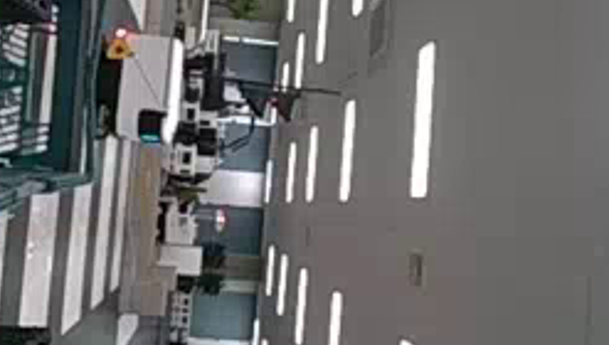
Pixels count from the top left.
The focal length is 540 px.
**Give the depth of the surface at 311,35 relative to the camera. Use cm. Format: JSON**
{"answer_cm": 976.7}

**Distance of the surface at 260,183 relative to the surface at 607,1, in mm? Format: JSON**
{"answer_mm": 11294}

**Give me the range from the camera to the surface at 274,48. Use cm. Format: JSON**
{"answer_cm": 1328.0}

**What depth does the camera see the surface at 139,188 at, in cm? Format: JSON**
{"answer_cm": 677.0}

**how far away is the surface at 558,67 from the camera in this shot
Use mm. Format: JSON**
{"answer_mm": 2841}

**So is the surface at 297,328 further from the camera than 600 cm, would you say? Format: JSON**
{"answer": true}

